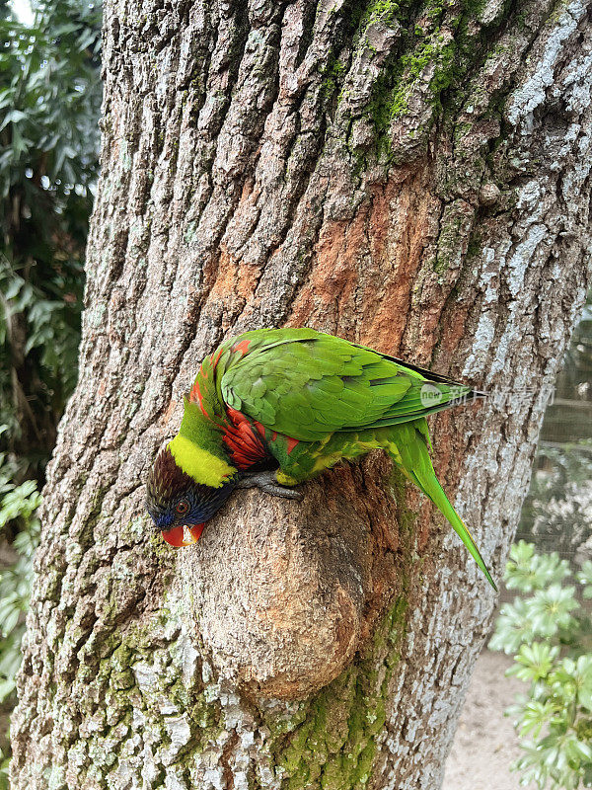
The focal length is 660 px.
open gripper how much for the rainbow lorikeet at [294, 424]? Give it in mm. 94
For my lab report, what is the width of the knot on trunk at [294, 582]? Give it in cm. 10.3
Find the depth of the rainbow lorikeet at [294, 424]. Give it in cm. 36.1
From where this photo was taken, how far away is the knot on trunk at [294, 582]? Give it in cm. 34.8
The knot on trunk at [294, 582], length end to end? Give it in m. 0.146
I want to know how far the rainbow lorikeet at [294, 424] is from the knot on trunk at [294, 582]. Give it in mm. 83
